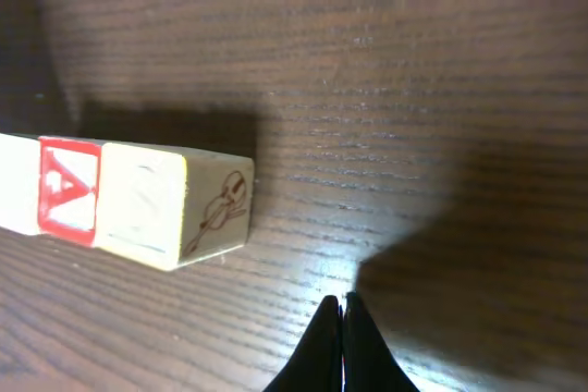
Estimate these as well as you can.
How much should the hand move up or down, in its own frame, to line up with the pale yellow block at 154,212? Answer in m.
up 0.029 m
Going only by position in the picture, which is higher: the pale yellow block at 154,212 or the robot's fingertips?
the pale yellow block at 154,212
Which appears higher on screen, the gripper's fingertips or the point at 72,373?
the gripper's fingertips
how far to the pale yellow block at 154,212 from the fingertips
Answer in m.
0.055 m
